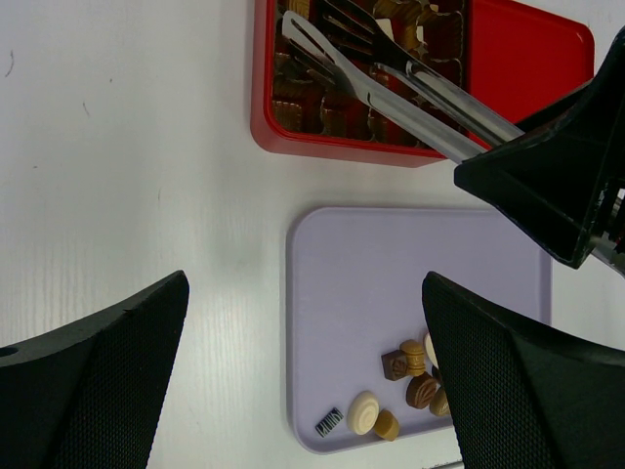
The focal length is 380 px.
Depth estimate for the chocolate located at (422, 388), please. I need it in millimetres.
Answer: about 368 millimetres
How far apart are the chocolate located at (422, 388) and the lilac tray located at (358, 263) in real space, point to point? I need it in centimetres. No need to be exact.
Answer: about 14 centimetres
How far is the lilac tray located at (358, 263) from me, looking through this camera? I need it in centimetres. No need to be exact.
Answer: about 36 centimetres
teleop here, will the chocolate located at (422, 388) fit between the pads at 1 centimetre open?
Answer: no
